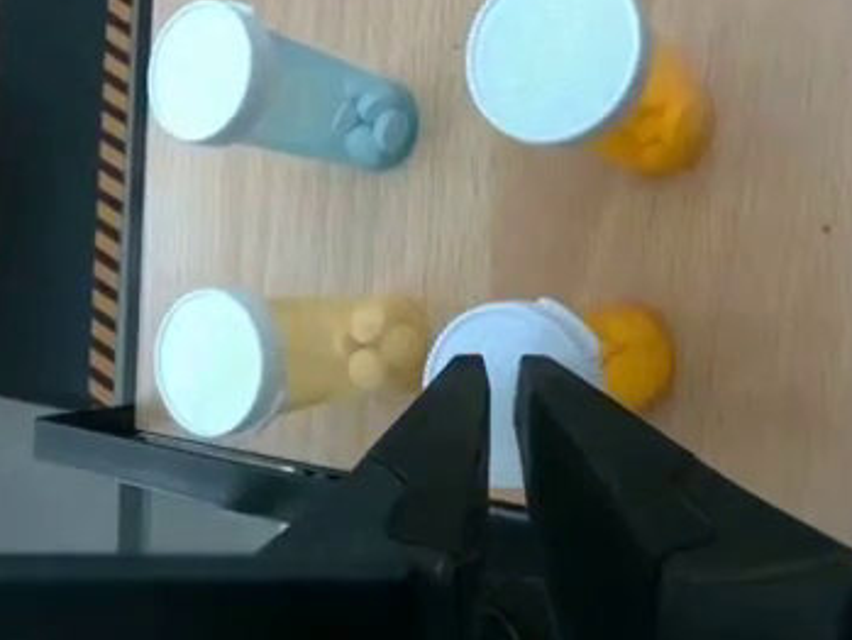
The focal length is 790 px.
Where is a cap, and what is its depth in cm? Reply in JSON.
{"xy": [560, 35], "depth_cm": 11.2}
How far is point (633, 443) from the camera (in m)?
0.078
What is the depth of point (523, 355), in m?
0.107
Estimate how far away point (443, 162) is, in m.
0.190
